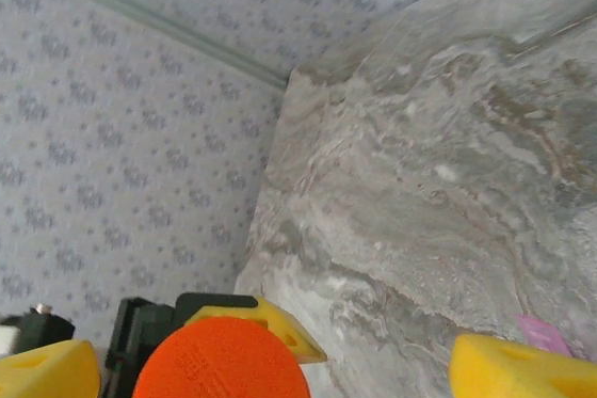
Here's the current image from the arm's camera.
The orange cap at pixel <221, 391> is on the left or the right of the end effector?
left
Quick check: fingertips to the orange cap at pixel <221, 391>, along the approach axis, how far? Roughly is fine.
10 millimetres
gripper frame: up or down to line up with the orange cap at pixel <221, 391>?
down
